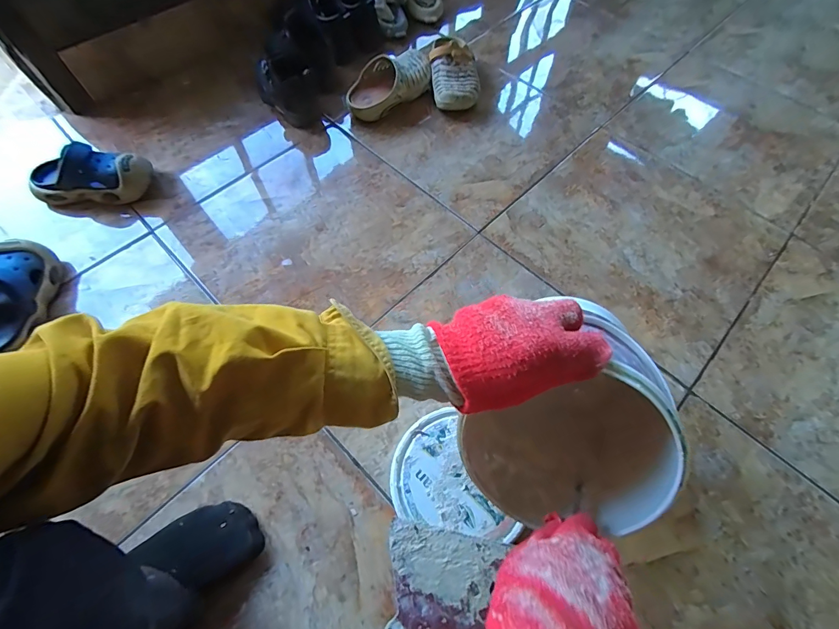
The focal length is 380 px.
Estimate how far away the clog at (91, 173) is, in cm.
65.8
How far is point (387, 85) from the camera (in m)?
0.764
